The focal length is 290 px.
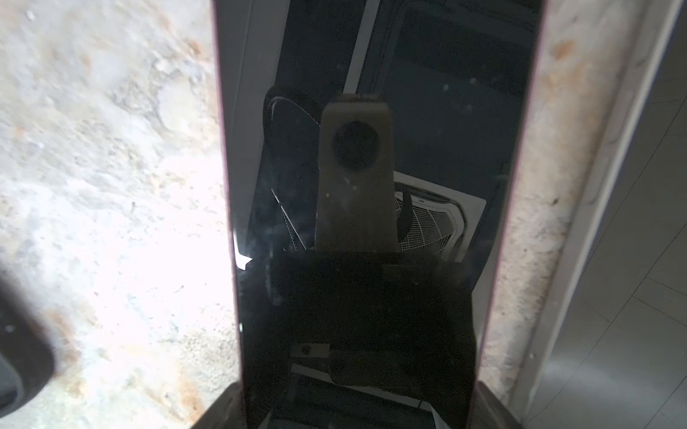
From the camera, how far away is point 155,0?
74mm

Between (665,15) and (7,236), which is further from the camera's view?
(7,236)

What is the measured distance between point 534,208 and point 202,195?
93 millimetres

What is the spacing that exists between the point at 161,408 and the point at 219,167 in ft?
0.265

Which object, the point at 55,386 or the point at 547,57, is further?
the point at 55,386

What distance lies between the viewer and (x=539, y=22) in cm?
7.1

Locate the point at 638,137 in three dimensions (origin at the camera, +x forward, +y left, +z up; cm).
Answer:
(6.8, -7.0, 1.7)

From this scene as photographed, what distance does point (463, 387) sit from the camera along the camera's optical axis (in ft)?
0.248

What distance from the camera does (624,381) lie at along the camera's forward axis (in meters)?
0.080

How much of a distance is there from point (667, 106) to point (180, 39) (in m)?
0.116

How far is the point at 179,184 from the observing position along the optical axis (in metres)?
0.082

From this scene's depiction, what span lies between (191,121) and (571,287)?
11.0cm

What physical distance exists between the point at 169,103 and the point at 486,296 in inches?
3.99

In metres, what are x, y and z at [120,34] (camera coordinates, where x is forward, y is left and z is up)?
(0.075, 0.055, 0.041)

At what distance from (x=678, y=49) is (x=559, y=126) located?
0.023m

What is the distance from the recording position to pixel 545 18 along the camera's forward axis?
7.2 centimetres

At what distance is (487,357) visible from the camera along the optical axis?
88mm

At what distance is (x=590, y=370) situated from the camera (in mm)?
79

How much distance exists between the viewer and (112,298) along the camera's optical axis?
8.9 centimetres

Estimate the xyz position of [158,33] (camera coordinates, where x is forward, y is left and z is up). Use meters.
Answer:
(0.075, 0.046, 0.042)
